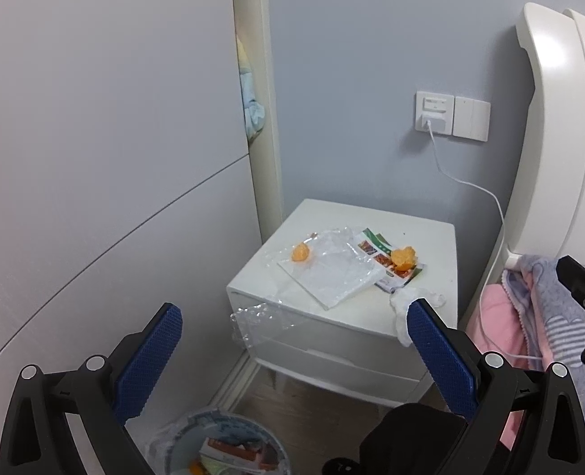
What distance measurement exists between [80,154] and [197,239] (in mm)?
297

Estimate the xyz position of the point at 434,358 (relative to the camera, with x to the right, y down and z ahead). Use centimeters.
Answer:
(4.9, 4.3, 8.0)

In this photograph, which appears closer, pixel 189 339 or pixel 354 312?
pixel 354 312

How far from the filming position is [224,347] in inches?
27.33

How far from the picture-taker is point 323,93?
21.92 inches

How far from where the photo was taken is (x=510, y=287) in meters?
0.404

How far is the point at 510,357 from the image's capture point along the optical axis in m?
0.305

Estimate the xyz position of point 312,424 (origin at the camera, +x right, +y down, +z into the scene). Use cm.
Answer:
(5.9, 56.0, 68.5)

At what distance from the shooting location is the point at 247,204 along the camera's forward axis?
68.0 cm

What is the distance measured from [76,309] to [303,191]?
594 millimetres

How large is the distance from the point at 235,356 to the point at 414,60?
2.902 feet

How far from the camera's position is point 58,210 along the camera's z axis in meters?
0.257

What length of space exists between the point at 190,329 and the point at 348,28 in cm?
73.0

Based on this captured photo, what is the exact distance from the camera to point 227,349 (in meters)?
0.706

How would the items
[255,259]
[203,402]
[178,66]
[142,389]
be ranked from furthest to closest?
[203,402]
[255,259]
[178,66]
[142,389]

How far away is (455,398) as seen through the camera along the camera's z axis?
6.2 centimetres

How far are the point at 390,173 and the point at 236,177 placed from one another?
1.172 ft

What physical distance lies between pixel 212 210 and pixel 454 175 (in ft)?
1.769

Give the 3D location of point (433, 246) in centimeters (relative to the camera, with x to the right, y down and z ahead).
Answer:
(28.3, 2.0, 50.5)

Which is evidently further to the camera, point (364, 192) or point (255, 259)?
point (364, 192)

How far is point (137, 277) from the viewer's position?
40.3 centimetres

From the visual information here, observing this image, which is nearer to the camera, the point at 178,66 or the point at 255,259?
the point at 178,66

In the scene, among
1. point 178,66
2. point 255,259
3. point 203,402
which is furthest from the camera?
point 203,402
